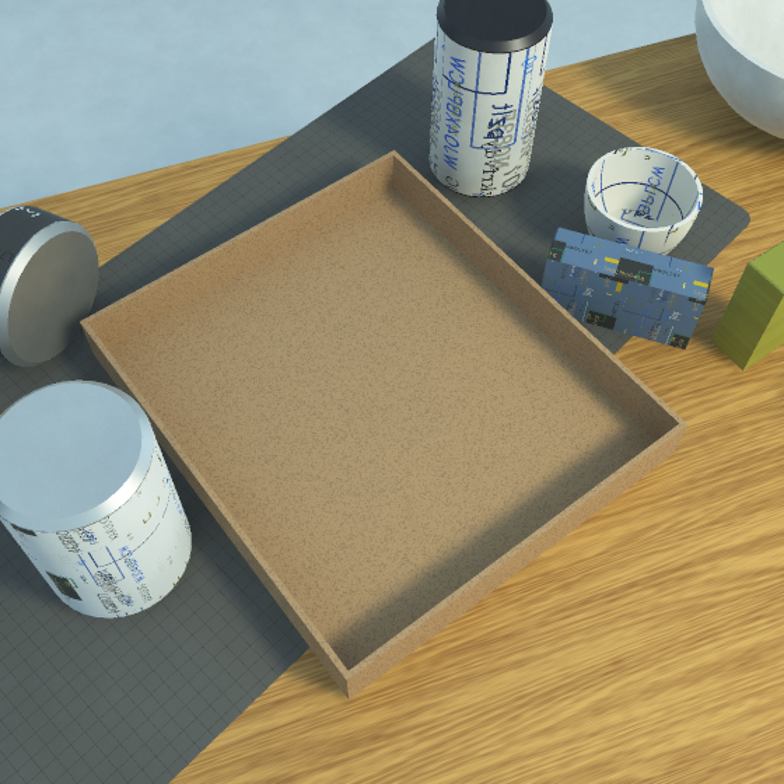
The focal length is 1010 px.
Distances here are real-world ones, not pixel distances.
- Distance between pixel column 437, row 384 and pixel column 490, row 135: 16 centimeters
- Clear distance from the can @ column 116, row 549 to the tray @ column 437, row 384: 1 centimeter
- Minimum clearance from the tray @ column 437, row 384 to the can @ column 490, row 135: 2 centimeters
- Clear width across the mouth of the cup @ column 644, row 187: 6 centimeters
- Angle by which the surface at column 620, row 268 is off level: 1 degree
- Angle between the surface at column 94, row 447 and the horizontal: 0 degrees
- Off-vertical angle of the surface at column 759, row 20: 42 degrees
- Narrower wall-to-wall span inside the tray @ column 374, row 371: 21 centimeters
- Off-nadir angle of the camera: 32 degrees
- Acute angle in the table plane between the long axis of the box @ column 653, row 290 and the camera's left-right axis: 19 degrees
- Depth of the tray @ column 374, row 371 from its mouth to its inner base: 3 centimeters
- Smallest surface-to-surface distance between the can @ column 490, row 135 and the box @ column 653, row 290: 7 centimeters
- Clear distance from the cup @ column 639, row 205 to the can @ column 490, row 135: 5 centimeters
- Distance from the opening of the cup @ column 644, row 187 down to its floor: 4 centimeters
